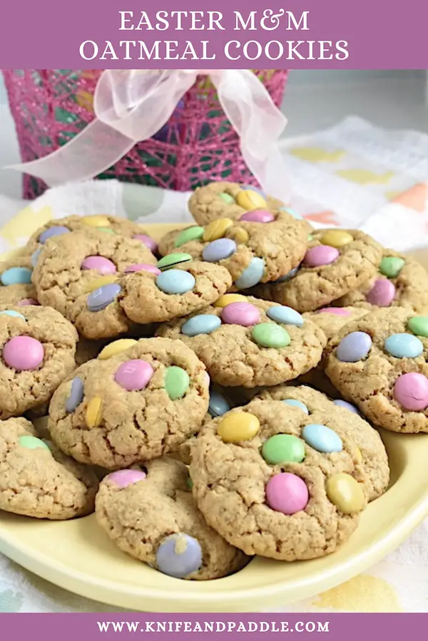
A grasp on the cookie with candies at 278,481 requires a jaw opening of about 55 millimeters.
A ruler laid along the green candy at 283,449 would read about 13 millimeters.
Of the white sheer ribbon at 152,110 and the blue candy at 179,555, the lower depth value goes to the blue candy.
Side to side, the width of the pink candy at 287,493 is about 13 millimeters.
Straight-line distance, the pink candy at 287,493 to the blue candy at 179,555: 38 millimeters.
The length of the yellow candy at 238,427 is about 14 millimeters.
